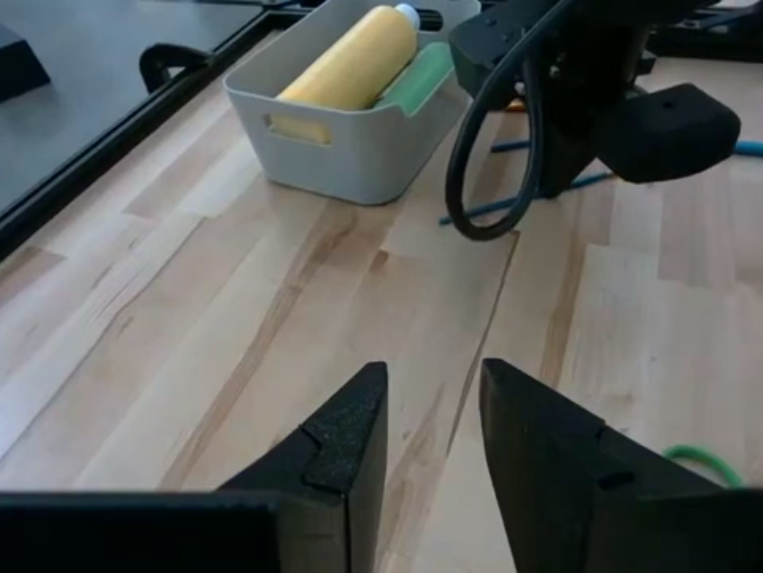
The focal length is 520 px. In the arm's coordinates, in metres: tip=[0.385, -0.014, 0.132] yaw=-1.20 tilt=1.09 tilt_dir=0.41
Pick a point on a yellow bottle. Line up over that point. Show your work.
Yellow bottle: at (340, 85)
Spot straight below the gripper: (441, 569)
Error right in the picture: about -0.049 m
Error up in the picture: about 0.296 m
Picture right, in the arm's axes = (cos(yaw), sin(yaw)) = (cos(-1.20), sin(-1.20)) = (0.362, -0.932)
Picture up, in the arm's axes = (-sin(yaw), cos(yaw)) = (0.932, 0.362)
Move = error right * picture right + error up * picture up = -0.049 * (0.362, -0.932) + 0.296 * (0.932, 0.362) = (0.258, 0.153) m
Goal = tip + move = (0.385, -0.014) + (0.258, 0.153) = (0.643, 0.139) m
Length of the move = sqrt(0.258^2 + 0.153^2) = 0.300 m
Lined up before moving (within 0.02 m)? 0.300 >= 0.02, so no
